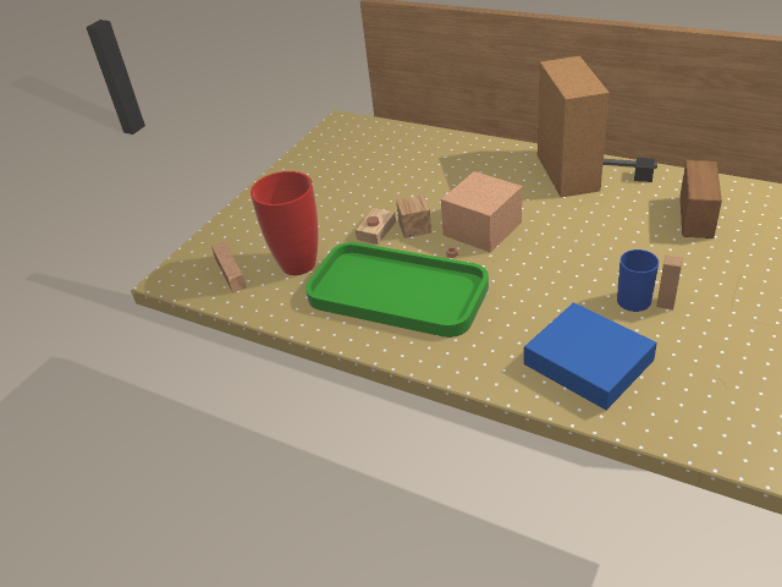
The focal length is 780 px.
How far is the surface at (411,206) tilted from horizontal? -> 1°.
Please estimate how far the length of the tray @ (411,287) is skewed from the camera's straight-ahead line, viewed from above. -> 62°.
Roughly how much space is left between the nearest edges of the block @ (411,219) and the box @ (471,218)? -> 2.0 centimetres.
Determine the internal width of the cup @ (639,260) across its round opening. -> 4.5 centimetres.
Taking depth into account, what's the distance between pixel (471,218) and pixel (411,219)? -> 9.8 centimetres.
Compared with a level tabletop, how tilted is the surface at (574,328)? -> 0°.
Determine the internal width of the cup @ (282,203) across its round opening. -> 8.1 centimetres.
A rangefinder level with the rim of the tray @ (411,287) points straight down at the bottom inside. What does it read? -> 1.5 centimetres.
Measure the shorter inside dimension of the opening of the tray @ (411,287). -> 12.0 centimetres.
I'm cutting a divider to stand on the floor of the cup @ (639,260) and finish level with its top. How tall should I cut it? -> 5.9 centimetres.
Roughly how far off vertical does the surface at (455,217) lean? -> 0°.
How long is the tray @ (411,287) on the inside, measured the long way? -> 22.9 centimetres.
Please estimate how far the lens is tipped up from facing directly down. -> 50°.
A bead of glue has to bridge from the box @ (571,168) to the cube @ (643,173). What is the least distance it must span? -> 6.0 centimetres.
